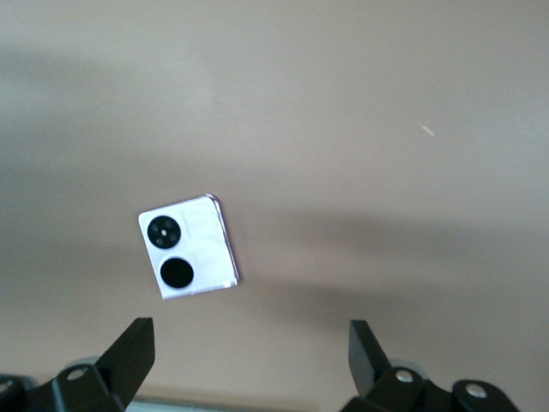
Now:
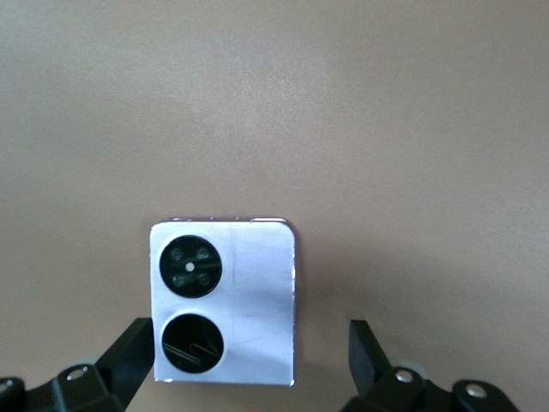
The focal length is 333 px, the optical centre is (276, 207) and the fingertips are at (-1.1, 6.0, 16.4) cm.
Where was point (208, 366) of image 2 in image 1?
[189, 283]
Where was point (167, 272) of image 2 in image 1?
[153, 238]
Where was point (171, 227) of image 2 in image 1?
[149, 213]
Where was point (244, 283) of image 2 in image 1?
[195, 234]
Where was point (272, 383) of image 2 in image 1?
[226, 284]
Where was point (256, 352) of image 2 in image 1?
[211, 269]
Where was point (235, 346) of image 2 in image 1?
[199, 268]
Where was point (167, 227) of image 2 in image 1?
[147, 214]
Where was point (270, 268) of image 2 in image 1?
[206, 223]
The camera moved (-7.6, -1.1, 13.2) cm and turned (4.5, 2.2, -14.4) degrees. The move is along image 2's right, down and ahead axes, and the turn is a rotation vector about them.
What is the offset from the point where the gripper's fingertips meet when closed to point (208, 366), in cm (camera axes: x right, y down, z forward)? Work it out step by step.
Same point in image 1: (189, 283)
Lens distortion: small
Corrected for the turn = (189, 283) rotated by (-4.5, -2.2, 14.4) degrees = (153, 285)
Disparity in y = 285 - 366 = -81 px
Pixels from centre = 285 - 207 = 78 px
Depth = (focal length * move down - pixels from centre * move ahead) / disparity = (333 * (-1.1) - 78 * 13.2) / (-81) = (-366.3 - 1029.6) / (-81) = -1395.9 / (-81) = 17.2 cm
Right of the camera = (x - centre x) * depth / focal length = (208 - 276) * 17.2 / 333 = -3.5 cm
Down from the camera = (y - centre y) * depth / focal length = (366 - 207) * 17.2 / 333 = 8.2 cm
From the fingertips = (right, down, depth) - fingertips = (-3.5, 8.2, 17.2) - (-1.1, 6.0, 16.4) = (-2.4, 2.2, 0.8) cm
Is that point where the fingertips would close? no
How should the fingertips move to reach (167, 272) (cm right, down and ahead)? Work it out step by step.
Same point in image 1: (153, 238)
Lens distortion: small
Corrected for the turn = (153, 238) rotated by (-4.5, -2.2, 14.4) degrees = (130, 231)
Disparity in y = 231 - 272 = -41 px
Pixels from centre = 231 - 207 = 24 px
Depth = (focal length * move down - pixels from centre * move ahead) / disparity = (333 * (-1.1) - 24 * 13.2) / (-41) = (-366.3 - 316.8) / (-41) = -683.1 / (-41) = 16.7 cm
Right of the camera = (x - centre x) * depth / focal length = (167 - 276) * 16.7 / 333 = -5.5 cm
Down from the camera = (y - centre y) * depth / focal length = (272 - 207) * 16.7 / 333 = 3.3 cm
From the fingertips = (right, down, depth) - fingertips = (-5.5, 3.3, 16.7) - (-1.1, 6.0, 16.4) = (-4.4, -2.7, 0.3) cm
Is that point where the fingertips would close? no
